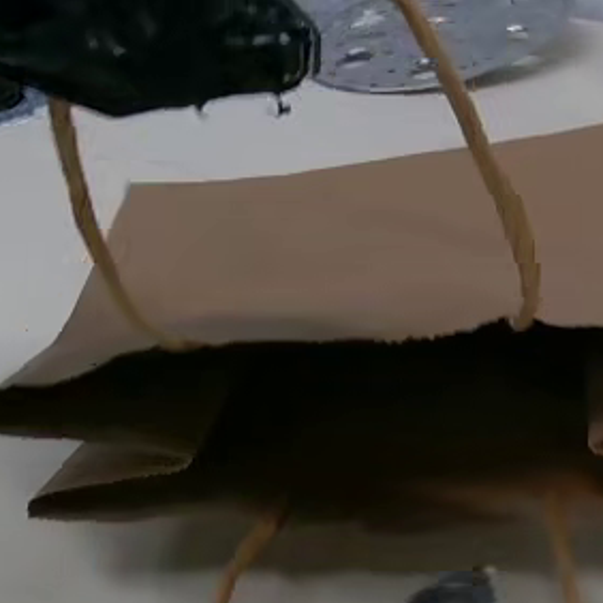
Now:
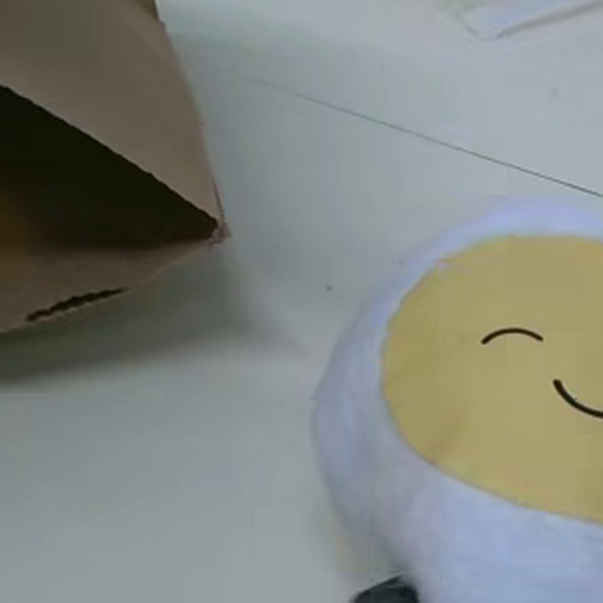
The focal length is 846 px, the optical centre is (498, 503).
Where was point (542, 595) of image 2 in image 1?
out of view
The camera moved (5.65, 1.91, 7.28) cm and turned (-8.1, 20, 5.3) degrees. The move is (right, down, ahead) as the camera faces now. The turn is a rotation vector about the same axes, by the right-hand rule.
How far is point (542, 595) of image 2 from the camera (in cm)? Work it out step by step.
Same point in image 1: out of view, so can't triangulate
Estimated depth ≈ 8.1 cm
